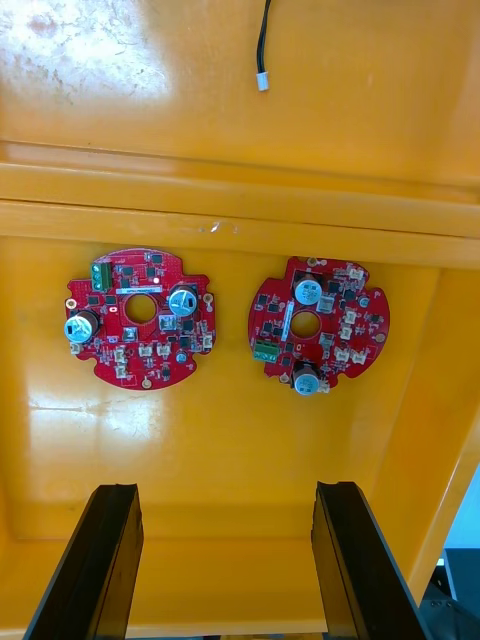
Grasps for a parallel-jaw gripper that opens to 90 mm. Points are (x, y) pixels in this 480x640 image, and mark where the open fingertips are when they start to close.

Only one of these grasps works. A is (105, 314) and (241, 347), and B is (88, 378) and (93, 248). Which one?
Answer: B

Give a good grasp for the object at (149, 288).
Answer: [[64, 287], [152, 391]]

